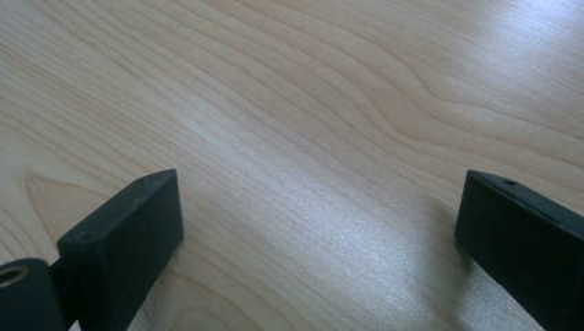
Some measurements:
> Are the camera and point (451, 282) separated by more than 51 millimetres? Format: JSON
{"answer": true}
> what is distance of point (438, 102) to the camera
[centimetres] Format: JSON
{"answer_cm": 12.4}
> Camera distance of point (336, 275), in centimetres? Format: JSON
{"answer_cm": 9.5}
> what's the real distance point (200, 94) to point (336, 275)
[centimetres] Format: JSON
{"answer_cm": 9.0}
